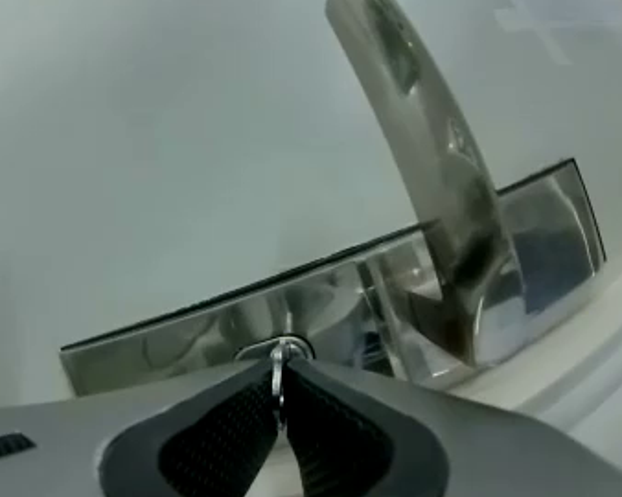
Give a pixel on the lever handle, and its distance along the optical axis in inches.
(x=418, y=142), 2.9 in
